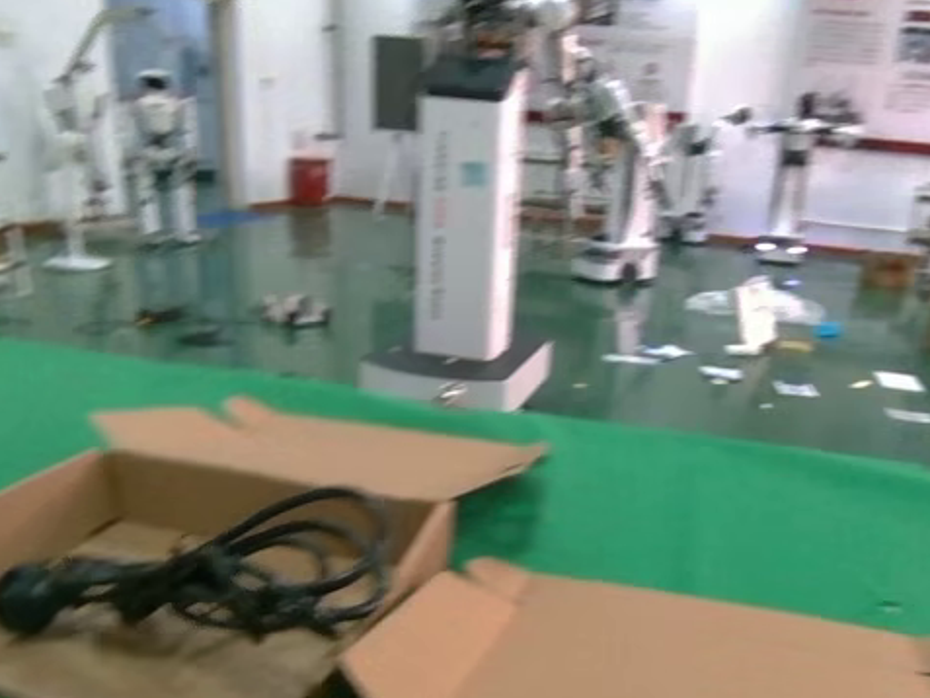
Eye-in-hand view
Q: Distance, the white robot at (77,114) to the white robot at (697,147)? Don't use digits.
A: Four hundred forty-seven centimetres.
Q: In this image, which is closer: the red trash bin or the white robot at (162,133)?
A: The white robot.
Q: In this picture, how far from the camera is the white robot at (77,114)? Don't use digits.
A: Four hundred ninety-four centimetres.
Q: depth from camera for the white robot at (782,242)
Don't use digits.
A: Six hundred thirty-five centimetres.
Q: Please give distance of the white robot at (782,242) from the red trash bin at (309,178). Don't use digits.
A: Four hundred nineteen centimetres.
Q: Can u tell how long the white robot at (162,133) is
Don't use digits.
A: One hundred twenty centimetres.
